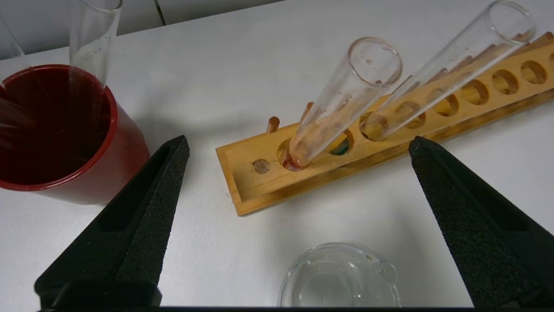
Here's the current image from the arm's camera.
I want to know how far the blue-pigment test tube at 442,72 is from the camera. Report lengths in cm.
12.3 centimeters
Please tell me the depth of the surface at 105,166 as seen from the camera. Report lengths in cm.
17.8 centimeters
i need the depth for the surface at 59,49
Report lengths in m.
0.284 meters
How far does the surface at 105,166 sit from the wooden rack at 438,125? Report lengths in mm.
228 millimeters
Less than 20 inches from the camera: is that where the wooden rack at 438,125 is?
yes
